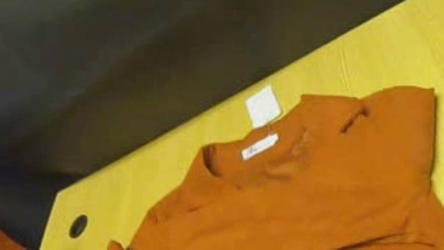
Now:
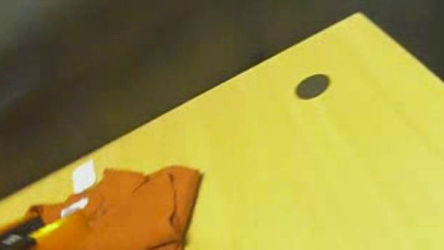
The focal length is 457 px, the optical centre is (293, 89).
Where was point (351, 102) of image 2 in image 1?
out of view
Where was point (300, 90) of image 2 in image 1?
out of view
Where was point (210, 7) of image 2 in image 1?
out of view
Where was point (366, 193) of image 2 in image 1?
out of view
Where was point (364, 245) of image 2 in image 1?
out of view
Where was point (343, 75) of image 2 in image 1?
out of view
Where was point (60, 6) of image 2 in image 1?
out of view
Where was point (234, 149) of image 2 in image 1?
out of view
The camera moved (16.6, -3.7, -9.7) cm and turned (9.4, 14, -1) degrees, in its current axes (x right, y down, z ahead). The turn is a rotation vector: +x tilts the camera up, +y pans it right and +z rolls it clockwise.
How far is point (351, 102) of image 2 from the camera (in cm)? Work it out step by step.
Match in image 1: out of view, so can't triangulate
Depth ≈ 61.0 cm
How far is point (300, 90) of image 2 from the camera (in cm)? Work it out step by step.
Match in image 1: out of view, so can't triangulate
Depth ≈ 68.6 cm
